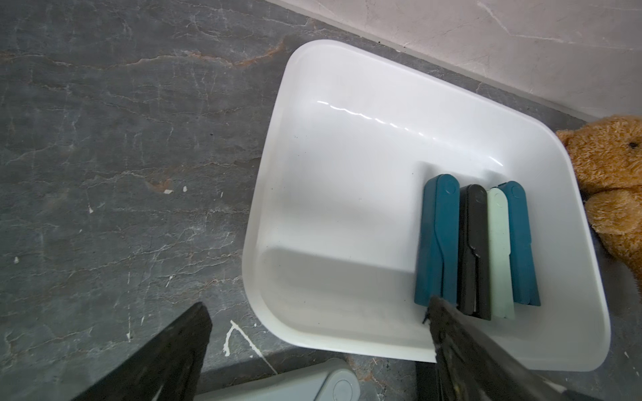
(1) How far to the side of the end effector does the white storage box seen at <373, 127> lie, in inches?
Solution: 2.6 to the right
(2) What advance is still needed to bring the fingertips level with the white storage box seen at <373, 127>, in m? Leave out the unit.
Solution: 0.222
